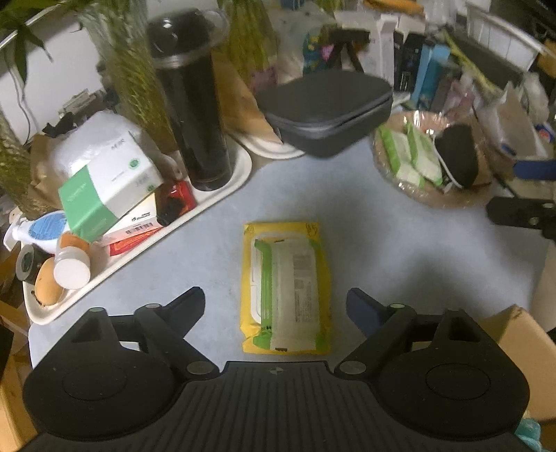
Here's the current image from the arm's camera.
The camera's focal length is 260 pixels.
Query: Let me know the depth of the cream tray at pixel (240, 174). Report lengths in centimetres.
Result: 35.0cm.
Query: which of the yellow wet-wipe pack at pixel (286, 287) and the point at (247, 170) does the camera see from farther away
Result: The point at (247, 170).
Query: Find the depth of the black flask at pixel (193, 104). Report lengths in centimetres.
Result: 24.1cm.
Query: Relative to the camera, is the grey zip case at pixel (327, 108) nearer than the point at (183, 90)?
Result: No.
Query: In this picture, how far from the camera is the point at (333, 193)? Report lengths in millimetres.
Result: 340mm.
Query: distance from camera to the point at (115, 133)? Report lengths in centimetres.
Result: 30.3cm.
